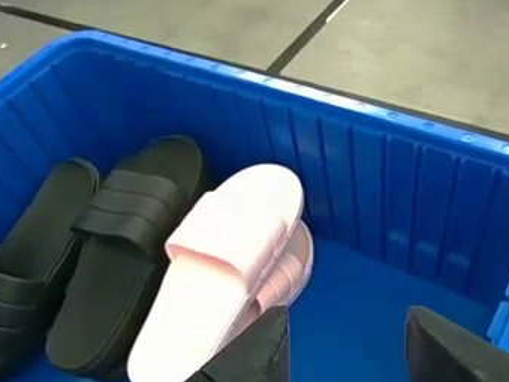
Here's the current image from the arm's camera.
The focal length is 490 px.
Assuming x increases rightward, does the bin @ <442, 208> have a smaller x-coordinate than the image's centre pixel?
Answer:
no
Scanning the gripper left-to-right across the camera view, does it line up with the pink slide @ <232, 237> before or after crossing where it is now?
Answer:
before
